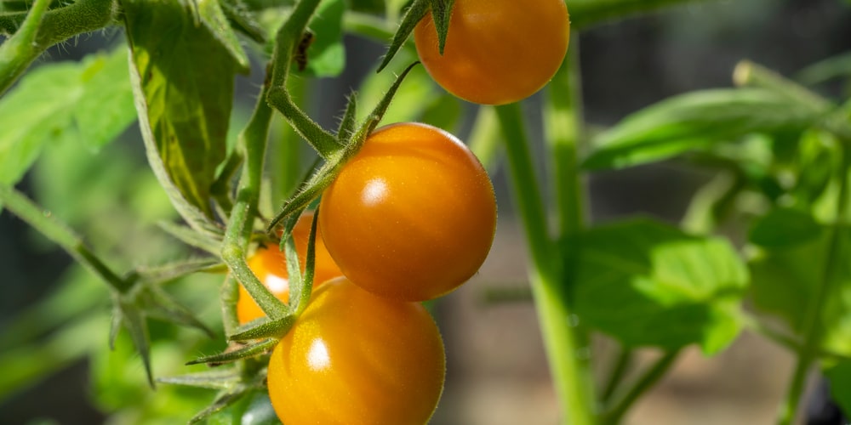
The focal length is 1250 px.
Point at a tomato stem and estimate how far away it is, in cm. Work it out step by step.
Location: (250, 210)
Edge pixels: (260, 308), (264, 86)
Apparent size = √((264 - 260)² + (308 - 86)²) = 222 px
True size ≈ 3.7 cm
Distance from the camera = focal length × true size / apparent size = 1250 × 3.7 / 222 = 20.8 cm
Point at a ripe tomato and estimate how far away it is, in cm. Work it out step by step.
Location: (409, 213)
Edge pixels: (363, 288), (455, 138)
Apparent size = √((455 - 363)² + (288 - 138)²) = 176 px
True size ≈ 2.7 cm
Distance from the camera = focal length × true size / apparent size = 1250 × 2.7 / 176 = 19.2 cm
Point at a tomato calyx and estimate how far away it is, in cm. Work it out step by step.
Location: (338, 155)
Edge pixels: (271, 232), (414, 62)
Apparent size = √((414 - 271)² + (232 - 62)²) = 222 px
True size ≈ 3.4 cm
Distance from the camera = focal length × true size / apparent size = 1250 × 3.4 / 222 = 19.1 cm
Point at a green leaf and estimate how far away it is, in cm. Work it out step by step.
Location: (695, 126)
Edge pixels: (586, 158), (818, 112)
Apparent size = √((818 - 586)² + (158 - 112)²) = 237 px
True size ≈ 5.8 cm
Distance from the camera = focal length × true size / apparent size = 1250 × 5.8 / 237 = 30.6 cm
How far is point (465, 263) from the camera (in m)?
0.188
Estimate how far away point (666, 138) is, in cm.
30.6
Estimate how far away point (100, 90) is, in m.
0.265
